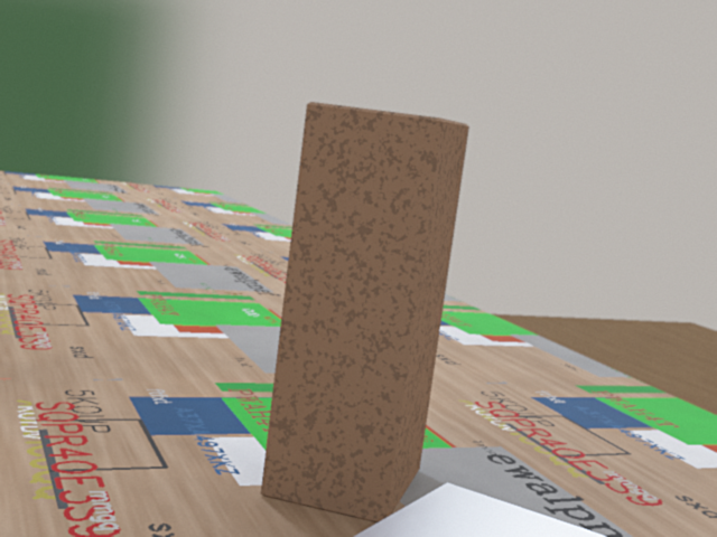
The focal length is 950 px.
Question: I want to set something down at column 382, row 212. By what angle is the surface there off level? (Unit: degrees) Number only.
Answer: 90

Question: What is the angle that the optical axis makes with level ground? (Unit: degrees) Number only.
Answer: 9

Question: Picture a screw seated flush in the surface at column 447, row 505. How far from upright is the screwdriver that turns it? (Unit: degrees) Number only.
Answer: 0

